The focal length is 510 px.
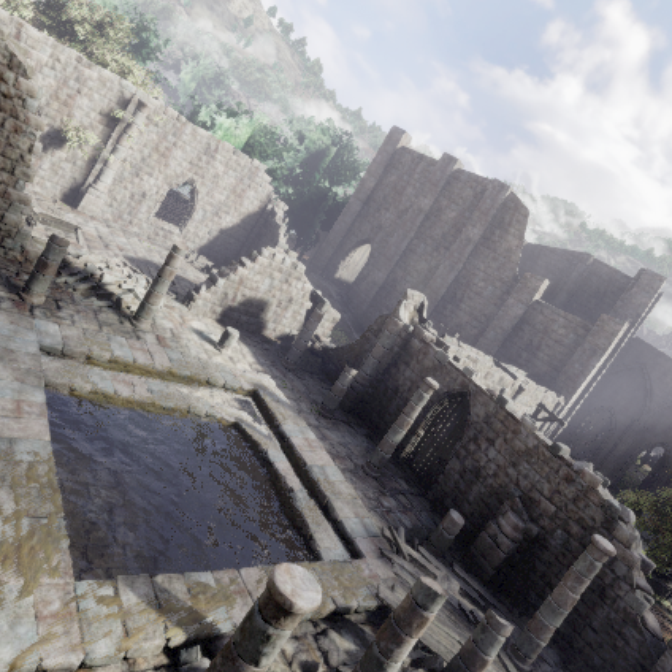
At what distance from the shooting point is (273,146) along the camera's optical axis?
32.0 metres

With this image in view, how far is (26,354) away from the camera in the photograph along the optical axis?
1325 cm

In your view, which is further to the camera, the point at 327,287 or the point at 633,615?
the point at 327,287

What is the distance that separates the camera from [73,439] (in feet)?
40.6

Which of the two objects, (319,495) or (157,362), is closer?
(319,495)

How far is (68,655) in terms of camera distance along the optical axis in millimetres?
7705

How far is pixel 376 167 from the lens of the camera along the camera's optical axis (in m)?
36.4

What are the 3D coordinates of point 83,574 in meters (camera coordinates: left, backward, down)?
(4.39, -9.62, 4.14)

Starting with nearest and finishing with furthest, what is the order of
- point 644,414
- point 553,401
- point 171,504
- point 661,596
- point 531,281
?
1. point 171,504
2. point 661,596
3. point 553,401
4. point 531,281
5. point 644,414

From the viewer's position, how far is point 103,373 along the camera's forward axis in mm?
15478

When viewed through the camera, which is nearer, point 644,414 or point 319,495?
point 319,495

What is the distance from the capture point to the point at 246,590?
10570mm

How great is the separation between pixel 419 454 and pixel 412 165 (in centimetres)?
2258

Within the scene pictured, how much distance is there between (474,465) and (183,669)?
12.2 m

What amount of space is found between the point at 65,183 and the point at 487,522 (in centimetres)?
2515

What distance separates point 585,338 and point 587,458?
13.1m

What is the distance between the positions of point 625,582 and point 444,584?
5111 mm

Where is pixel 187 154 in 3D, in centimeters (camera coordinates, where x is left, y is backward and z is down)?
(821, -2837, -1026)

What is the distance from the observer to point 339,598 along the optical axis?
11.6 metres

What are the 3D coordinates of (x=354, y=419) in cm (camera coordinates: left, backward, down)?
(-87, -2226, 351)

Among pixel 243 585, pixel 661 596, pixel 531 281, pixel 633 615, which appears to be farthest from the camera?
pixel 531 281

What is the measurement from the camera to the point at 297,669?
10.00 metres

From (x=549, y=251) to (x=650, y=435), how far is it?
15075mm
